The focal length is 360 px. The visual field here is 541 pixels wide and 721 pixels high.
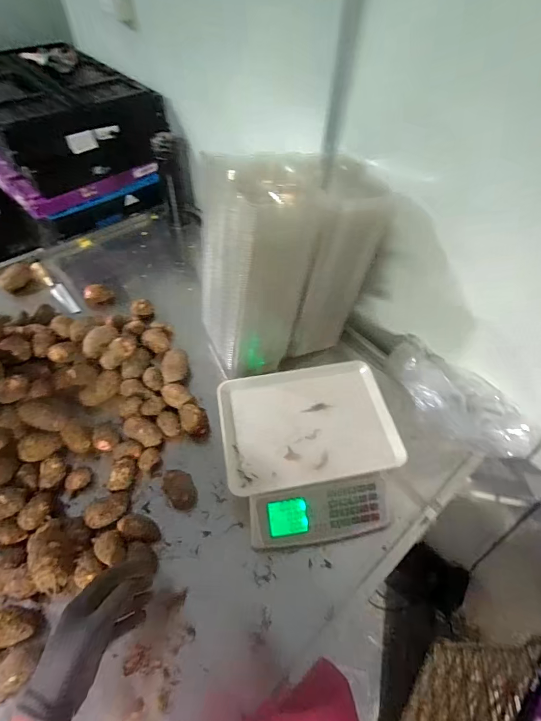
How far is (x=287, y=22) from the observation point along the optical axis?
2.208 ft

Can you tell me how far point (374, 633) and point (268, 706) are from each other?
2.676 ft

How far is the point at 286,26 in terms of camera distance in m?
0.678

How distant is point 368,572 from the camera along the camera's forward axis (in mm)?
559

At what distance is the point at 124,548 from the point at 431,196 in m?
0.718

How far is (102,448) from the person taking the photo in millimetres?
623

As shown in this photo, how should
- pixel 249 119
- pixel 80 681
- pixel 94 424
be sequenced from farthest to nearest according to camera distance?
pixel 249 119 > pixel 94 424 > pixel 80 681

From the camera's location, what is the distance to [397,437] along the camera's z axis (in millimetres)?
591

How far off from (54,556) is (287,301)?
0.513 meters

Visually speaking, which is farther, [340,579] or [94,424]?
[94,424]

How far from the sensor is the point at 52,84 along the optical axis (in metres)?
0.969

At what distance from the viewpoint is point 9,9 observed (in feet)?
3.535

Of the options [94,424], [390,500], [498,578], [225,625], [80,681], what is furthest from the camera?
[498,578]

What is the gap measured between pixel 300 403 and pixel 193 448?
21.3 centimetres

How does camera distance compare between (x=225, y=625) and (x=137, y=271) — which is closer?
(x=225, y=625)

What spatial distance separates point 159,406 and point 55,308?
0.388m

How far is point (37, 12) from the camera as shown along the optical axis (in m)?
1.096

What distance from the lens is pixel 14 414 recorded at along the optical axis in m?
0.628

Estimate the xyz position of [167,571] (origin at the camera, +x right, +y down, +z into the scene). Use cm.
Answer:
(-15.6, 31.9, 55.0)

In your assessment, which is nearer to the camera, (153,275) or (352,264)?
(352,264)

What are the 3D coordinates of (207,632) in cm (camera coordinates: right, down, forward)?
(-8.8, 38.1, 50.8)

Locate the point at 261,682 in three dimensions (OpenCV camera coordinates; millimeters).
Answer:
(-12, 427, 481)

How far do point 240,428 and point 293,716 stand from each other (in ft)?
1.209
